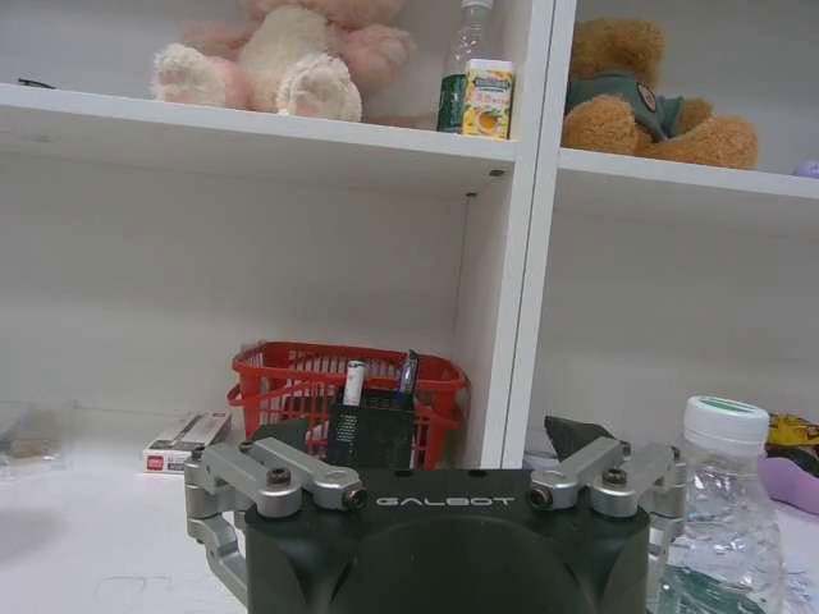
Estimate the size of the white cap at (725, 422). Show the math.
Physical size ≈ 2.5 cm
Endpoints: (720, 453), (730, 401)
Size in the image = √((730 − 720)² + (453 − 401)²) = 53 px
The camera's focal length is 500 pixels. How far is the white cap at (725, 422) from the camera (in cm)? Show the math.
Depth = focal length × physical size ÷ size in the image = 500 × 2.5 ÷ 53 = 23.6 cm
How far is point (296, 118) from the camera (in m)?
0.421
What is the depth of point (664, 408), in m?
0.712
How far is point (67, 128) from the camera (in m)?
0.467
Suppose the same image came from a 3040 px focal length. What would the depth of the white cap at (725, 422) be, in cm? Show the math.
Depth = focal length × physical size ÷ size in the image = 3040 × 2.5 ÷ 53 = 143.4 cm
